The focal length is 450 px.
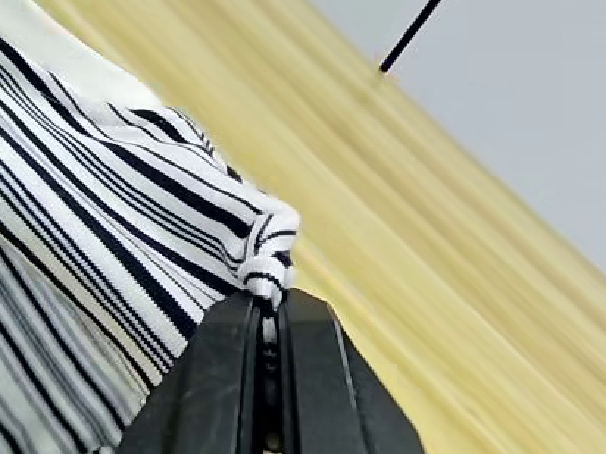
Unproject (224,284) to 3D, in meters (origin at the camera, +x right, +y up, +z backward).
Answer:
(-0.020, -0.015, -0.113)

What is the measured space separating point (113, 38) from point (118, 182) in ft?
1.15

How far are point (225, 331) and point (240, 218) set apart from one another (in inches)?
2.08

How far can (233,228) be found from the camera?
4.85 inches

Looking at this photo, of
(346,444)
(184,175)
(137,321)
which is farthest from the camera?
(184,175)

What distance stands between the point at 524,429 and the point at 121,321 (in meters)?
0.36

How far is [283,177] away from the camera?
0.42m

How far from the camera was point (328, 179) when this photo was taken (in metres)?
0.46

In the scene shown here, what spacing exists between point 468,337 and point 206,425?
0.39 meters

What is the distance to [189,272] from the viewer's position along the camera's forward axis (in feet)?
0.39

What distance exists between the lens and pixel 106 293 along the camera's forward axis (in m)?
0.11

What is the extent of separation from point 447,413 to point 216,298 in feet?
0.88

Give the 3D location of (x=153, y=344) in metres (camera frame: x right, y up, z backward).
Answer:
(-0.033, -0.026, -0.096)

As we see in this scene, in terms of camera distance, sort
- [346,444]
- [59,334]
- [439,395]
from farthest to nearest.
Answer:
[439,395]
[59,334]
[346,444]

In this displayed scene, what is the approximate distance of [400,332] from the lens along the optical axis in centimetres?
35.4

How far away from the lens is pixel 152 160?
0.15 m

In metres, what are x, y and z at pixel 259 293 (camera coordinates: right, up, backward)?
(-0.009, -0.013, -0.088)

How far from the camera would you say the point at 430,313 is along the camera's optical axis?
0.40 metres

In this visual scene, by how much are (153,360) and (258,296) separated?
0.03 metres

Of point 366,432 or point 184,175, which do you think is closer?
point 366,432

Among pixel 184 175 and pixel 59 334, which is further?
pixel 59 334

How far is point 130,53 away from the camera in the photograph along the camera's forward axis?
16.77 inches

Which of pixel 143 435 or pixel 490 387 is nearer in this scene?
pixel 143 435
